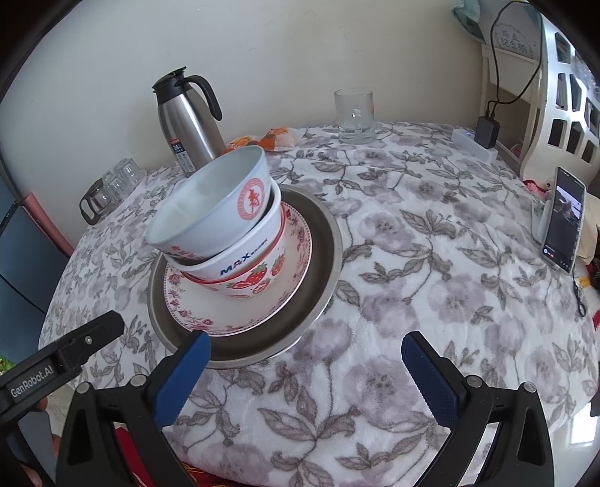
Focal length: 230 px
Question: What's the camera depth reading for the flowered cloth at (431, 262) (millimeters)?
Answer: 246 millimetres.

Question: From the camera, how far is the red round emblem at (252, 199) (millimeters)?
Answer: 138 millimetres.

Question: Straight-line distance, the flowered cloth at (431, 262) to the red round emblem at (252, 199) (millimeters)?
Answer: 217 millimetres.

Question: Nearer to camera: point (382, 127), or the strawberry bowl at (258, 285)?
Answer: The strawberry bowl at (258, 285).

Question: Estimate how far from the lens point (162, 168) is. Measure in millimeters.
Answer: 614 millimetres.

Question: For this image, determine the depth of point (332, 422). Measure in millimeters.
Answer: 173 millimetres.

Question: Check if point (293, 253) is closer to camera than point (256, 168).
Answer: Nope.

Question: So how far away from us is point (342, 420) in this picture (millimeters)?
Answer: 172 millimetres.

